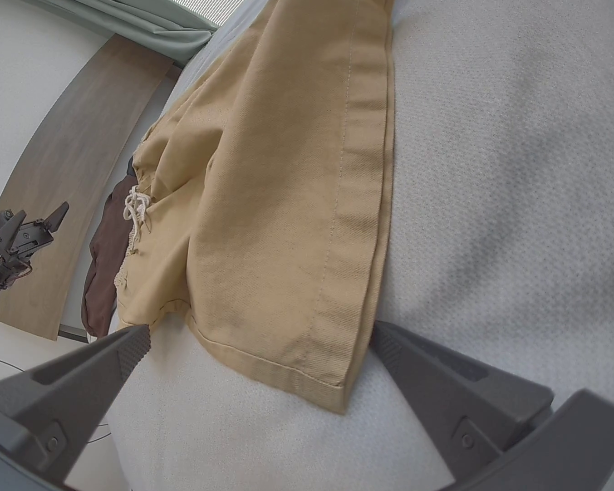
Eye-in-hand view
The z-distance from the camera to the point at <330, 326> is 8.9 cm.
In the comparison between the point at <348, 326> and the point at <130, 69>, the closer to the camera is the point at <348, 326>.
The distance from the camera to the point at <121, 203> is 40.6 cm.
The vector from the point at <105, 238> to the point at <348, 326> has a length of 53.5 cm.
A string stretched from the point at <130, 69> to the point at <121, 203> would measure 99.7 cm.
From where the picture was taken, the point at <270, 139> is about 10.6 cm away.
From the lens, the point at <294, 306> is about 10.2 cm away.
